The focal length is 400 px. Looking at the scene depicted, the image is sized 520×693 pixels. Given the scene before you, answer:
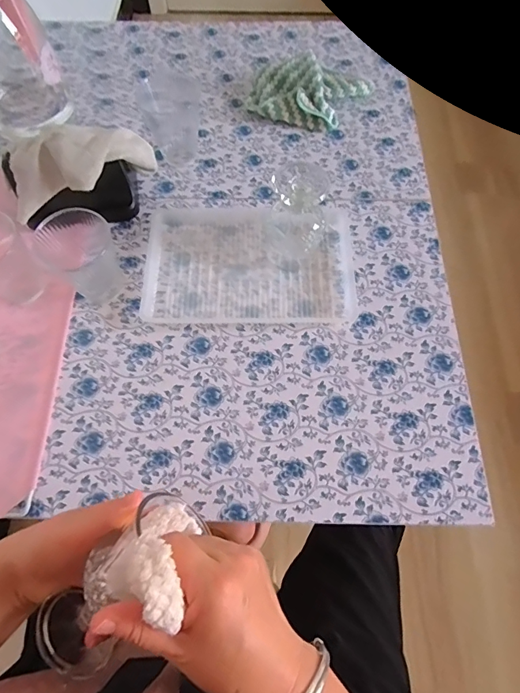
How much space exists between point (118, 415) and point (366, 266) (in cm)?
33.6

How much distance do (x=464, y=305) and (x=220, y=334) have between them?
977 millimetres

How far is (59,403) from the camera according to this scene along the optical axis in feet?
1.376

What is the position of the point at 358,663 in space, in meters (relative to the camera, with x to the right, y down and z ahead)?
(0.090, 0.288, 0.363)

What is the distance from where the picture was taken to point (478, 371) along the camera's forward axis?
1.071m

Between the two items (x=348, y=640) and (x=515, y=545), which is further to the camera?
(x=515, y=545)

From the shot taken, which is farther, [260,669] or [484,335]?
[484,335]

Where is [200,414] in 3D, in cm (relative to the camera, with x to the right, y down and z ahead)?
(-6.3, 7.1, 41.9)

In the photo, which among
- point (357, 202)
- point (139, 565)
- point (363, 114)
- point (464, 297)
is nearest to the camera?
point (139, 565)

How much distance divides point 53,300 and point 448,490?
1.555ft

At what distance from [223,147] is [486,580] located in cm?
96.4

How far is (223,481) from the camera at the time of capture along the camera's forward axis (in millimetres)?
393

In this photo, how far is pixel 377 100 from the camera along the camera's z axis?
0.615 metres

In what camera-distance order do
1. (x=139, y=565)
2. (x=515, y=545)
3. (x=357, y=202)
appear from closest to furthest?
(x=139, y=565)
(x=357, y=202)
(x=515, y=545)

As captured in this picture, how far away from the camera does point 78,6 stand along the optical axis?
1.396 metres

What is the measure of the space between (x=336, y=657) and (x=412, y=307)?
36.7 cm

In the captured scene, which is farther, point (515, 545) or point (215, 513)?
point (515, 545)

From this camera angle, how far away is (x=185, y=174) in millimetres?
552

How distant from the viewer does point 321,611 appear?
0.401 metres

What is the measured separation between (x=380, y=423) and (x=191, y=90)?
0.569m

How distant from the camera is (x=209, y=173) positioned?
55.5 centimetres

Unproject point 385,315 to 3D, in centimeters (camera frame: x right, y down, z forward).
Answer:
(14.7, -3.7, 46.7)

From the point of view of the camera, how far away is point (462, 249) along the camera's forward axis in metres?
1.304
